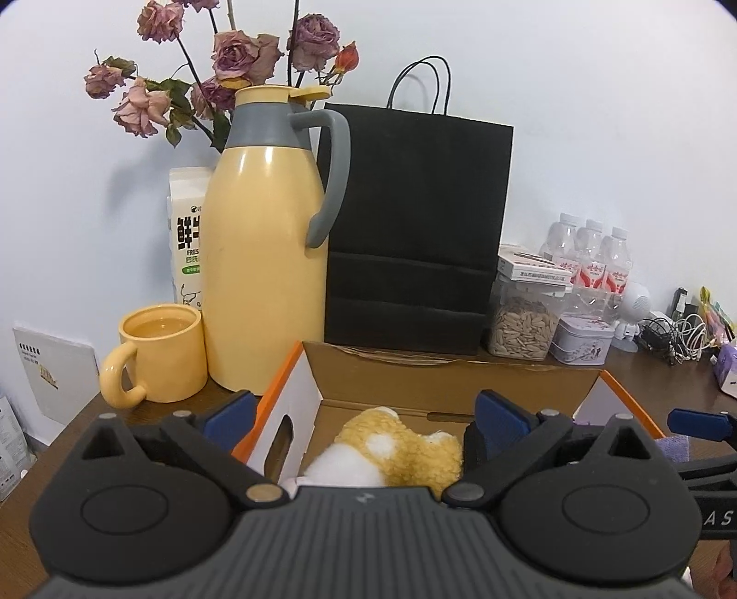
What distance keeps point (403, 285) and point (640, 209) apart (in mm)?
537

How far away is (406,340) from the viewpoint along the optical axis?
0.484m

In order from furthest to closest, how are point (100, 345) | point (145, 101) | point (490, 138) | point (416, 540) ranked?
point (100, 345), point (490, 138), point (145, 101), point (416, 540)

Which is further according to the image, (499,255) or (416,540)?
(499,255)

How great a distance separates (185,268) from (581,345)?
0.576 meters

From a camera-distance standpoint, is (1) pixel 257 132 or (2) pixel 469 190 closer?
(1) pixel 257 132

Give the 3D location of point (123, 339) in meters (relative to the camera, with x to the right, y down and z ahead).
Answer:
(-0.240, 0.031, 0.278)

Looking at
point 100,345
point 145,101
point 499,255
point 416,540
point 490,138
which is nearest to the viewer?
point 416,540

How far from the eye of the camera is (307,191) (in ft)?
1.001

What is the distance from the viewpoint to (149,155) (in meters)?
0.500

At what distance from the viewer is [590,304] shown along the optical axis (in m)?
0.527

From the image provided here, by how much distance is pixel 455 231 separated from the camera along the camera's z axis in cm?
43.6

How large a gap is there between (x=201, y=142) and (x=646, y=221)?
87.0cm

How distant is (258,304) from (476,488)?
11.19 inches

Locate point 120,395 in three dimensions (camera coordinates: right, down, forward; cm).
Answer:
(-23.2, 8.2, 25.7)

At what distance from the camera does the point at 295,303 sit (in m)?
0.328

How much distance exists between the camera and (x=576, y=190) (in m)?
0.515

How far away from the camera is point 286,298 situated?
0.321 meters

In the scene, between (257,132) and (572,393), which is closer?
(257,132)

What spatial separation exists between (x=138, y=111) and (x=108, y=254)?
41.9cm

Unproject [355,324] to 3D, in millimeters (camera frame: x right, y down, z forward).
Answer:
(-16, 24, 480)

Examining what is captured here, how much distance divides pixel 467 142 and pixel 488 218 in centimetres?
10.4

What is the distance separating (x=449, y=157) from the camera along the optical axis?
40.7 centimetres
